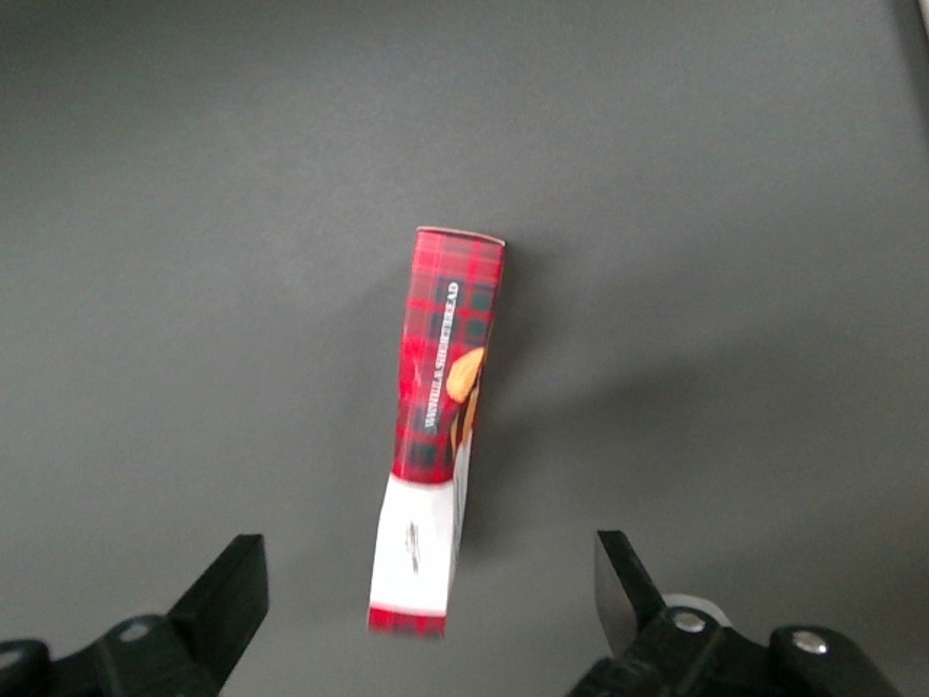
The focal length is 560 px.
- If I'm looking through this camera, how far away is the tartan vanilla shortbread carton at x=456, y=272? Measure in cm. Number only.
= 25.0
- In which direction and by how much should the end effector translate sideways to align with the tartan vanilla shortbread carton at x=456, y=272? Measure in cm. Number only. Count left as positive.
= -0.7
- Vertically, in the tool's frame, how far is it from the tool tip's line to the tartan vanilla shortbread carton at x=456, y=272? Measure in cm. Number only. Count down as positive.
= -7.4
